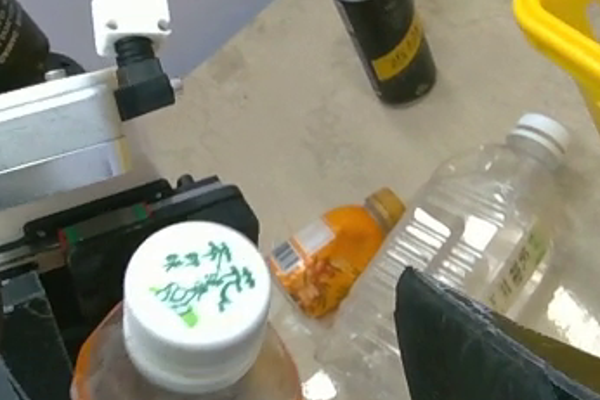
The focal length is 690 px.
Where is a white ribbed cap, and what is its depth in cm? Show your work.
Location: (196, 277)
Endpoints: (196, 222), (196, 392)
Apparent size = 392 - 222 = 170 px
Real size ≈ 3.4 cm
Distance = focal length * real size / apparent size = 690 * 3.4 / 170 = 13.8 cm
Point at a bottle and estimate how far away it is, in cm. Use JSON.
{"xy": [184, 385], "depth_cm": 13.8}
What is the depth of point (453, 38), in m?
0.617
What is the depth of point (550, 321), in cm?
47.1
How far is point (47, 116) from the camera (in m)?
0.163
